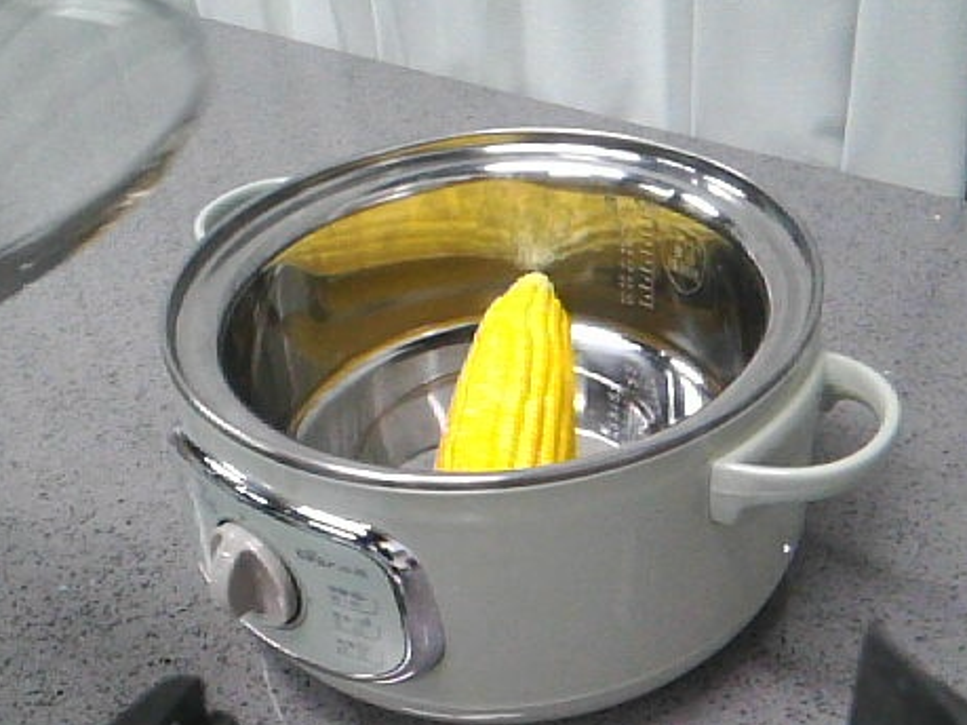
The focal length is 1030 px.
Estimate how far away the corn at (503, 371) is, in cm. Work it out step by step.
Actual span ~ 4.4 cm
Opposite edges: (462, 371), (571, 371)
Apparent span = 571 - 462 = 109 px
Depth = focal length * actual span / apparent span = 1030 * 4.4 / 109 = 41.6 cm
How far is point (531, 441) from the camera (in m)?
0.373
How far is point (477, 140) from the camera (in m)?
0.464
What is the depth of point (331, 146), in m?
0.800
